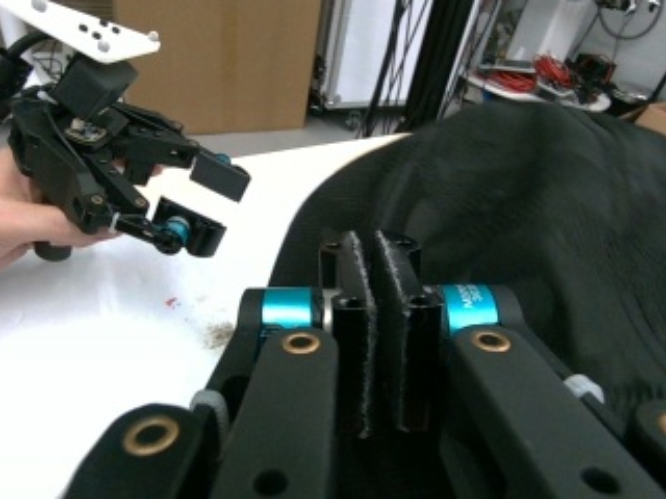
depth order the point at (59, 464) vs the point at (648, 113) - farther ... the point at (648, 113)
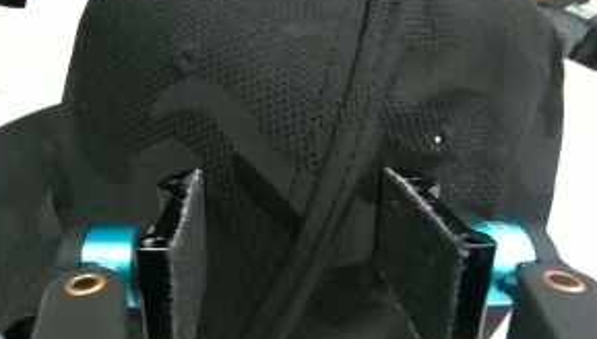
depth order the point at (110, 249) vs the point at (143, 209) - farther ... the point at (143, 209)
